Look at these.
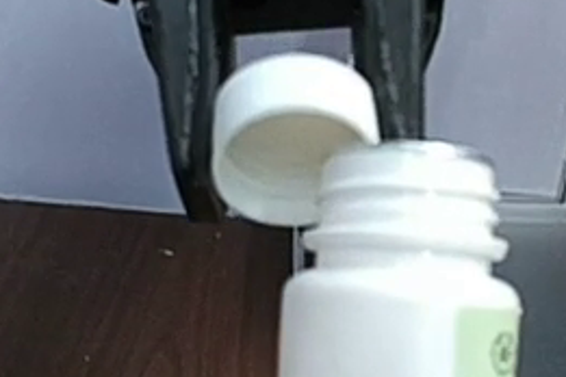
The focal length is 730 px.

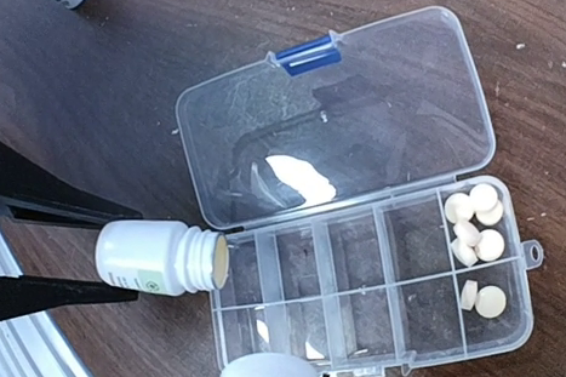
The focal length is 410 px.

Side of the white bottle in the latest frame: left.
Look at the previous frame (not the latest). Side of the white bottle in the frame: right.
